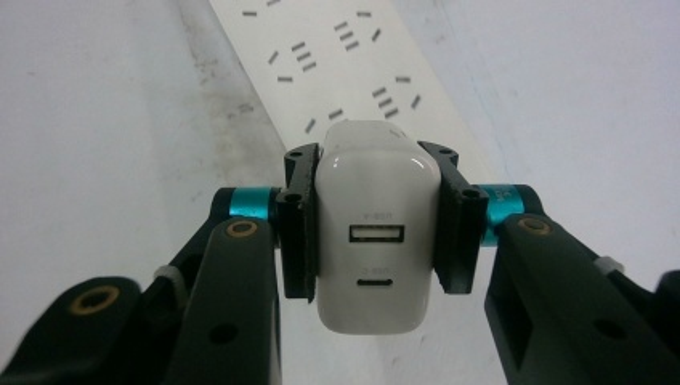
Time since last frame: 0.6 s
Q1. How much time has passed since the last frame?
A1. It has been 0.6 seconds since the last frame.

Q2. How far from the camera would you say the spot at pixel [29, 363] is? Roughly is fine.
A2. 5 centimetres

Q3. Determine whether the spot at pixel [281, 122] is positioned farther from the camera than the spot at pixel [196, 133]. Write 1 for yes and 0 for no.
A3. 0

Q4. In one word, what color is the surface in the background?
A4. White

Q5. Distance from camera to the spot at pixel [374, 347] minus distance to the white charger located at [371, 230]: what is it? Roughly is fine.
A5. 10 centimetres

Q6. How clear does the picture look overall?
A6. The picture is a bit soft and grainy, but the main things in it are easy to make out.

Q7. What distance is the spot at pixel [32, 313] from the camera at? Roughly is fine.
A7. 19 centimetres

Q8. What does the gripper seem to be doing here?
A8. It seems to be holding a white charger between its two jaws.

